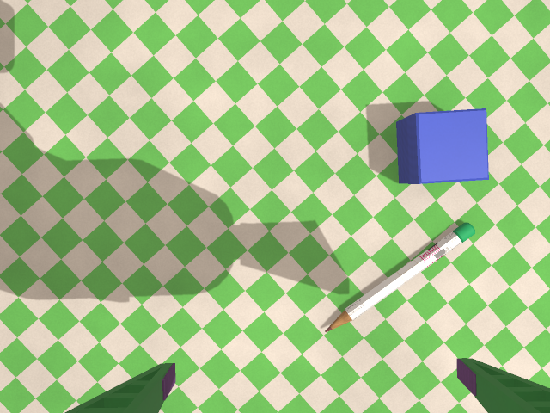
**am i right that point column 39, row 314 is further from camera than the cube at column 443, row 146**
Yes

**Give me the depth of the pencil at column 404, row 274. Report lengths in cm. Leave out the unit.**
22.2

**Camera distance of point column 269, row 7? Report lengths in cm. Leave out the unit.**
22.1

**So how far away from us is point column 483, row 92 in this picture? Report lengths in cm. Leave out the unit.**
22.4

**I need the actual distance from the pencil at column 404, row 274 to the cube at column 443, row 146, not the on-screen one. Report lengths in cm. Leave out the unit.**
6.9

